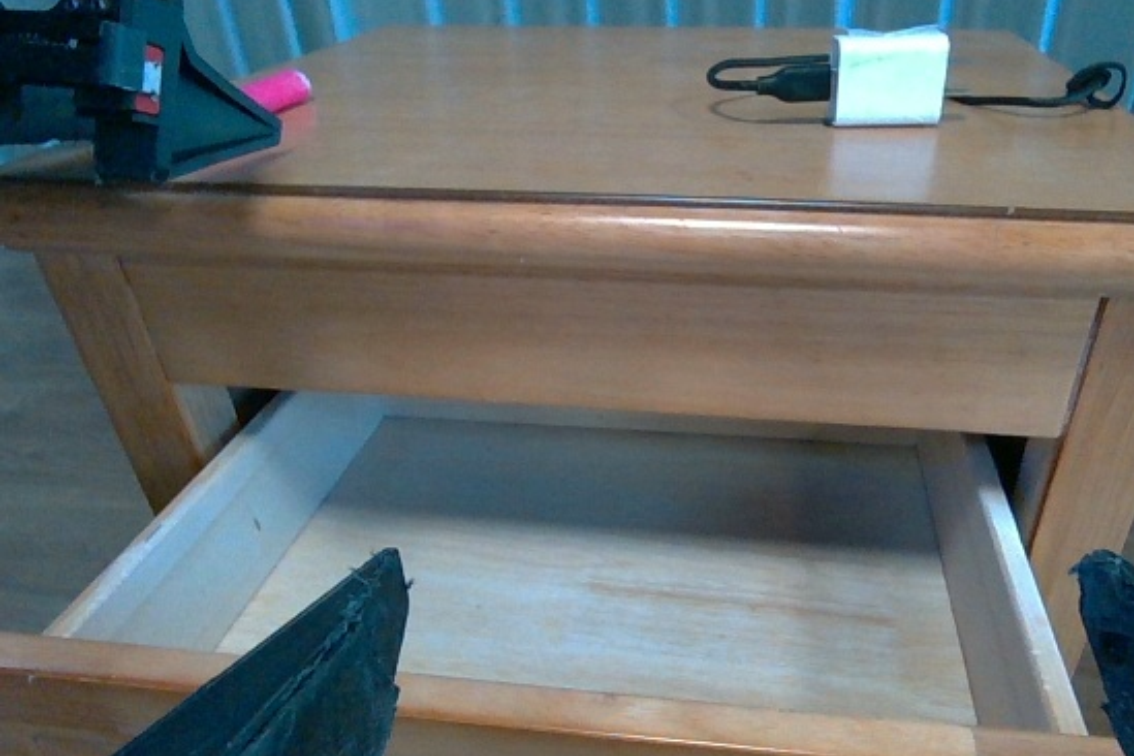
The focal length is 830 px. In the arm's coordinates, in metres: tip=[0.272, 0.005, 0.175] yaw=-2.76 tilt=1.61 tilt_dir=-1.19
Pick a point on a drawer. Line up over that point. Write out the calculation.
Drawer: at (620, 564)
Where the gripper would land: below the picture
Error right in the picture: about -0.037 m
Error up in the picture: about 0.255 m
Picture right, in the arm's axes = (cos(yaw), sin(yaw)) = (cos(-2.76), sin(-2.76)) = (-0.928, -0.372)
Picture up, in the arm's axes = (-sin(yaw), cos(yaw)) = (0.372, -0.928)
Move = error right * picture right + error up * picture up = -0.037 * (-0.928, -0.372) + 0.255 * (0.372, -0.928) = (0.129, -0.223) m
Goal = tip + move = (0.272, 0.005) + (0.129, -0.223) = (0.401, -0.218) m
Distance to move = sqrt(0.129^2 + (-0.223)^2) = 0.258 m
Lined up before moving (within 0.02 m)? 0.258 >= 0.02, so no
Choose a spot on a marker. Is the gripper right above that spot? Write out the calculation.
Marker: at (281, 87)
Where the gripper would land: below the picture
Error right in the picture: about -0.201 m
Error up in the picture: about 0.358 m
Picture right, in the arm's axes = (cos(yaw), sin(yaw)) = (cos(-2.76), sin(-2.76)) = (-0.928, -0.372)
Picture up, in the arm's axes = (-sin(yaw), cos(yaw)) = (0.372, -0.928)
Move = error right * picture right + error up * picture up = -0.201 * (-0.928, -0.372) + 0.358 * (0.372, -0.928) = (0.320, -0.257) m
Goal = tip + move = (0.272, 0.005) + (0.320, -0.257) = (0.592, -0.252) m
Distance to move = sqrt(0.320^2 + (-0.257)^2) = 0.410 m
Lined up (within 0.02 m)? 0.410 >= 0.02, so no
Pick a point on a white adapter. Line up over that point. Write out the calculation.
White adapter: at (887, 75)
Where the gripper would land: below the picture
Error right in the picture: about 0.090 m
Error up in the picture: about 0.299 m
Picture right, in the arm's axes = (cos(yaw), sin(yaw)) = (cos(-2.76), sin(-2.76)) = (-0.928, -0.372)
Picture up, in the arm's axes = (-sin(yaw), cos(yaw)) = (0.372, -0.928)
Move = error right * picture right + error up * picture up = 0.090 * (-0.928, -0.372) + 0.299 * (0.372, -0.928) = (0.028, -0.311) m
Goal = tip + move = (0.272, 0.005) + (0.028, -0.311) = (0.300, -0.306) m
Distance to move = sqrt(0.028^2 + (-0.311)^2) = 0.312 m
Lined up before moving (within 0.02 m)? 0.312 >= 0.02, so no
